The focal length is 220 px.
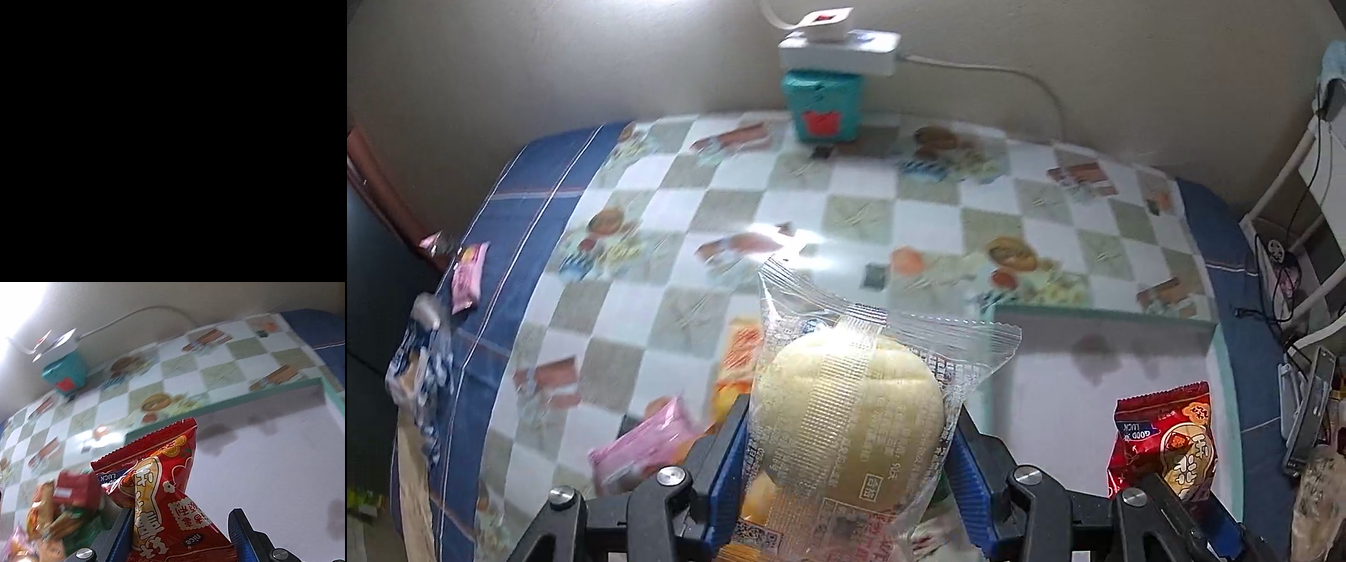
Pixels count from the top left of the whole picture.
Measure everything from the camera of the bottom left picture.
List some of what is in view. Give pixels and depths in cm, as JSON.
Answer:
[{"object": "red snack packet", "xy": [169, 510], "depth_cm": 9.0}]

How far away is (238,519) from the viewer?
0.302ft

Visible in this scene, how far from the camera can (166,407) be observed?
335 millimetres

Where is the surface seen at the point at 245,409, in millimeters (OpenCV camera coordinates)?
(97, -18, 276)

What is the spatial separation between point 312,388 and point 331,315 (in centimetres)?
34.2

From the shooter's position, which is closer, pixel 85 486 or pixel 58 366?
pixel 85 486

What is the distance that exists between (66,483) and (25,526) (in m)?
0.17

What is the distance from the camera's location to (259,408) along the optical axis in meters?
0.27

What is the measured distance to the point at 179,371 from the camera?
38.3 cm

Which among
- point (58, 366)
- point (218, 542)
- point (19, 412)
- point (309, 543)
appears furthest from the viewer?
point (19, 412)

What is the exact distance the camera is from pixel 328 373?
0.28 metres

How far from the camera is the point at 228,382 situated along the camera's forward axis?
0.33m

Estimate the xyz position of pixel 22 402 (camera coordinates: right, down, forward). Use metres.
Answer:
(-0.442, -0.077, 0.526)

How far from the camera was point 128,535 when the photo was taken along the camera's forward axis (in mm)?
87

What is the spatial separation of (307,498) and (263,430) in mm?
103

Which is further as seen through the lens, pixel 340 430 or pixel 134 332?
pixel 134 332

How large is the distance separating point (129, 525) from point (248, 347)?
37.9 centimetres

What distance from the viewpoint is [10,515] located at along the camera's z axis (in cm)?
30.6
